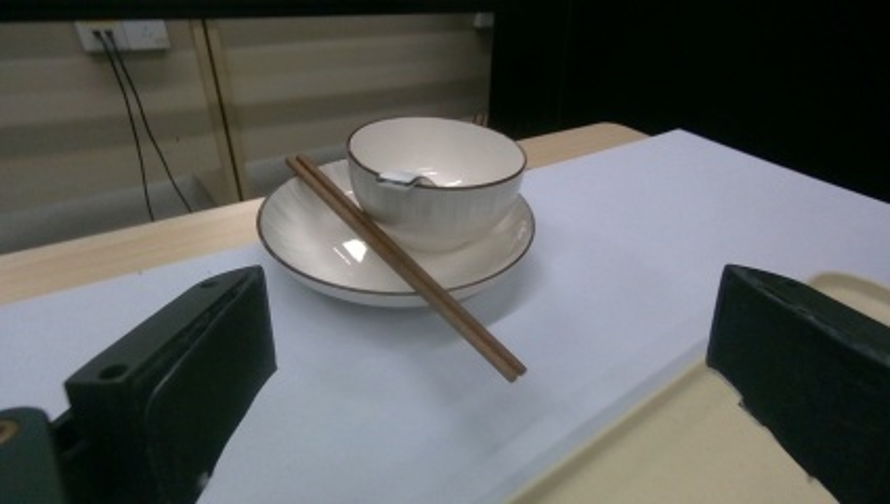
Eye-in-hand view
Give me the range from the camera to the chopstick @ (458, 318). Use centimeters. 21.5 cm
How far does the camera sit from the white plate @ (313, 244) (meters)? 0.306 m
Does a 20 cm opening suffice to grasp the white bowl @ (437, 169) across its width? yes
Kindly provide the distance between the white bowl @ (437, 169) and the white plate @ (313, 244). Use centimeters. 10.3 cm
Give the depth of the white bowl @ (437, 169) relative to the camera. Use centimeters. 33.2 cm
